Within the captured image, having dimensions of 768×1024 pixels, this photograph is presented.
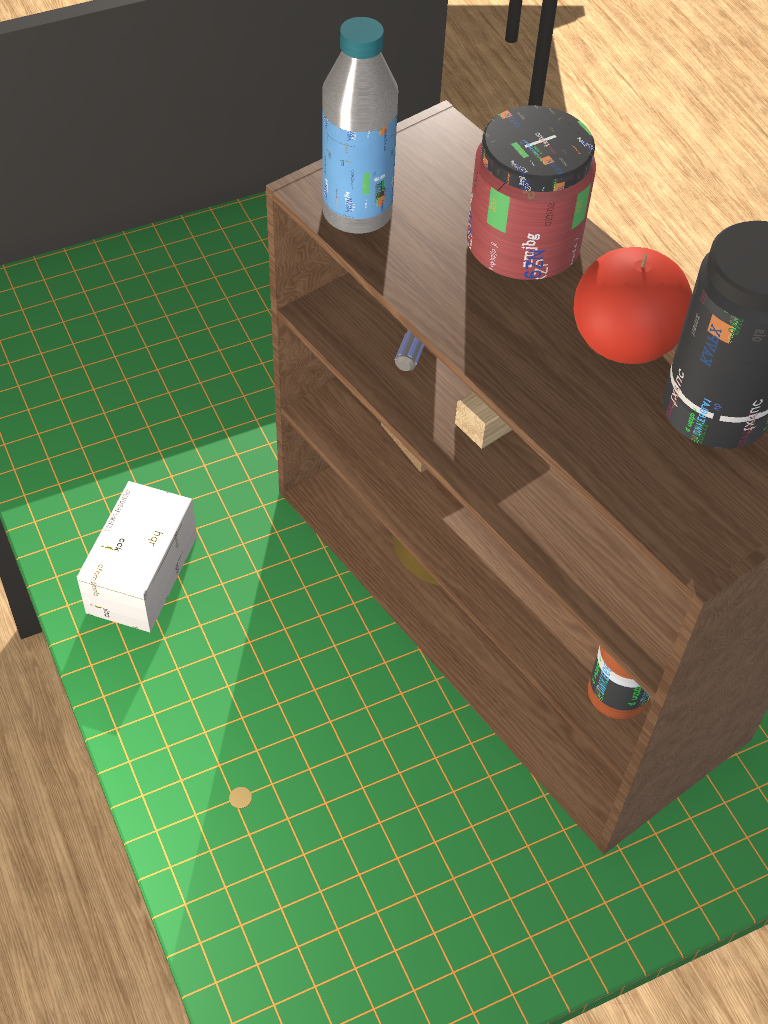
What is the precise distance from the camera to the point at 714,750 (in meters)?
1.233

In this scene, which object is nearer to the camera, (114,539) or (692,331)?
(692,331)

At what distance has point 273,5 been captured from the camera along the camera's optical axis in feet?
5.008

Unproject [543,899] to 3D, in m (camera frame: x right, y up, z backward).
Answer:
(0.135, -0.329, -1.209)

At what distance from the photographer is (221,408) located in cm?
151.9

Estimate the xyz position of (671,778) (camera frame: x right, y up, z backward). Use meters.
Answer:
(0.242, -0.225, -1.200)

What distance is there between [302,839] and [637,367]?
0.507 metres

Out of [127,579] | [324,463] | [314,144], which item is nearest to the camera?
[127,579]

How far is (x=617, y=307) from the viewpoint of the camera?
0.974m

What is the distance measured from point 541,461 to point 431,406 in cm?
10.3

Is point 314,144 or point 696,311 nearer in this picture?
point 696,311

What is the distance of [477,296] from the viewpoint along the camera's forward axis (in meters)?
1.065

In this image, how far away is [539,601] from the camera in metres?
1.220

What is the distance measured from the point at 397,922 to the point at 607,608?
340mm

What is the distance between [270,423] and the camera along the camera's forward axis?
59.41 inches

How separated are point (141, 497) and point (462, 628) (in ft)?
1.088

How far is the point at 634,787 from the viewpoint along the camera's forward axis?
1.135 m

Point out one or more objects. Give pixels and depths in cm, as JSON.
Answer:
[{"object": "bottle", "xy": [359, 131], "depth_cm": 102.2}, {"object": "coin", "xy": [240, 797], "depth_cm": 125.3}]
